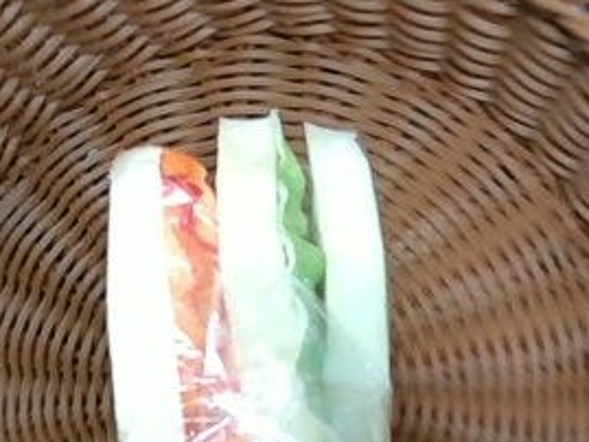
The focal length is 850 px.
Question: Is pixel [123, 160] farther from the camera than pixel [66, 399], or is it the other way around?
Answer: Pixel [66, 399]

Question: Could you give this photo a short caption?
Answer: Wrapped sandwich in a wicker basket

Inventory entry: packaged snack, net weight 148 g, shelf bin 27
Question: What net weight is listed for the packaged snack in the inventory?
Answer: 148 g

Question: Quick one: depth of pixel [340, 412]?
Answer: 134 millimetres

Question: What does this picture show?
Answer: It shows a sandwich with white bread and orange, red and green fillings, in clear wrapping, lying in a brown woven basket.

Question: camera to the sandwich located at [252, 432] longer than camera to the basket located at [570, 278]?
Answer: No

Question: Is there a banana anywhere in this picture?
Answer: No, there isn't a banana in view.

